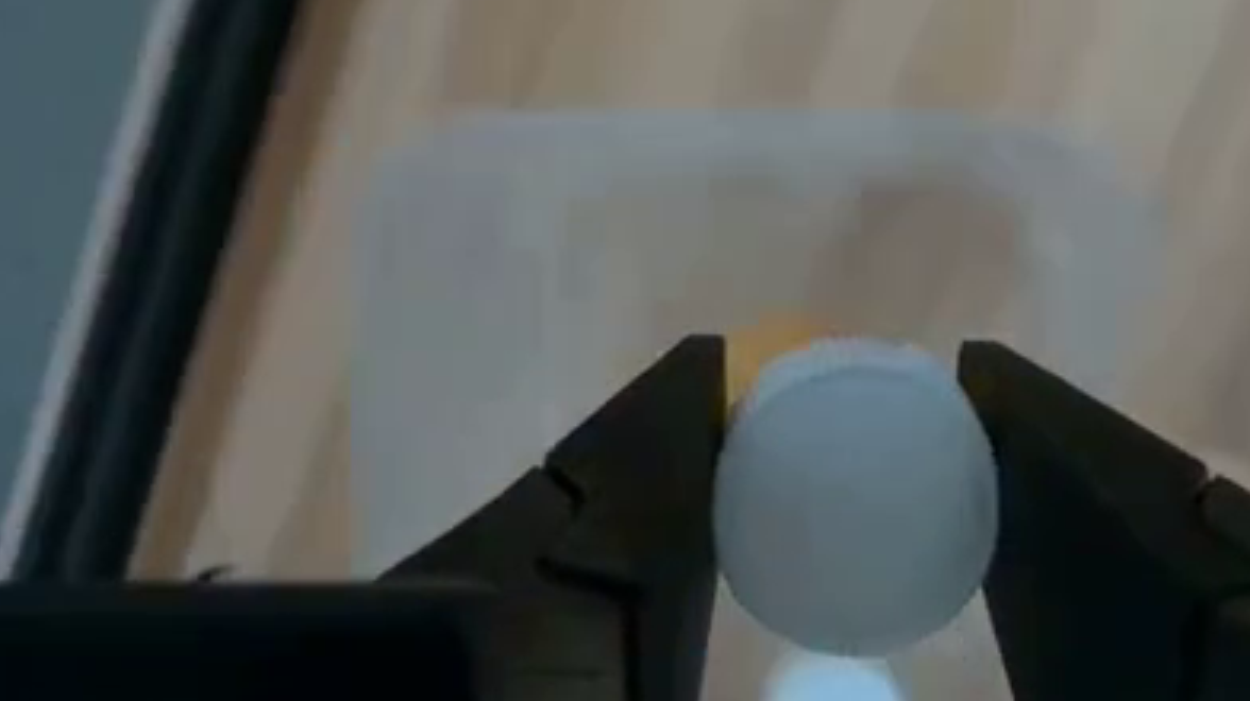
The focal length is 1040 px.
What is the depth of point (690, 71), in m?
0.240
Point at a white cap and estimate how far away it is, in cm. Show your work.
Position in the image: (856, 466)
Edge pixels: (856, 342), (856, 654)
Size in the image = 654 - 342 = 312 px
True size ≈ 2.7 cm
Distance from the camera = focal length × true size / size in the image = 1040 × 2.7 / 312 = 9.0 cm
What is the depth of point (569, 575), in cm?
6.0
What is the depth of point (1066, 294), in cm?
23.3
